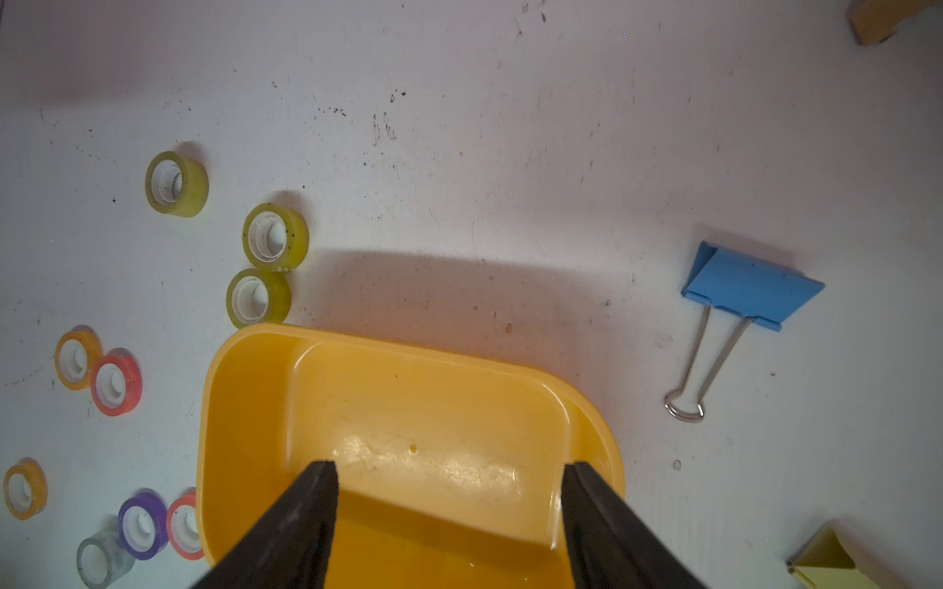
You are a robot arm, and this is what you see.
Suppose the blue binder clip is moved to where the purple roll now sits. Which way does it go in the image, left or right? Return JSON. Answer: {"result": "left"}
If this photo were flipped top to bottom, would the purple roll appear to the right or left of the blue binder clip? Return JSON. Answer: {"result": "left"}
